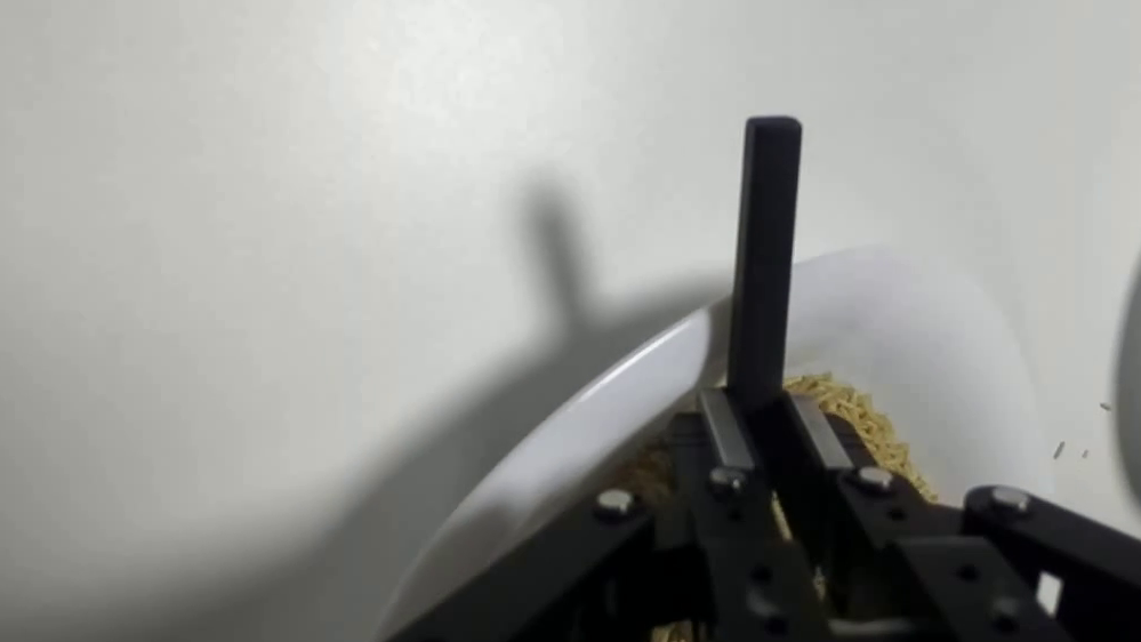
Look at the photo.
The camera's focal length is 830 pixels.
(1) How wide is the spoon located at 765,241 from the gripper's point of view (m)?
Solution: 0.011 meters.
(2) What is the longest measurement of the spoon located at 765,241 (m)?
Solution: 0.055 meters.
